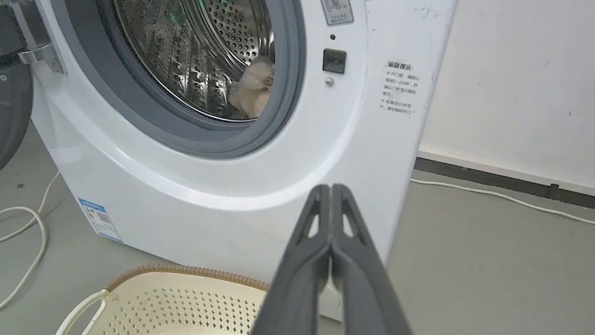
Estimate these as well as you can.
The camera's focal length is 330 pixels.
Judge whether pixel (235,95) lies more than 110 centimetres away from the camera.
no

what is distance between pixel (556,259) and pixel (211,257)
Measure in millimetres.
Best guess: 758 millimetres.

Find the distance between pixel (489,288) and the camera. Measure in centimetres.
It's about 64.3 centimetres away.

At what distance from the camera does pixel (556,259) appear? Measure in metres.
Approximately 0.690 metres.

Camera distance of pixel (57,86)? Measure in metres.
It's roughly 0.509 metres from the lens.

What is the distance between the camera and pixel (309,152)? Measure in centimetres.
Around 39.8 centimetres.

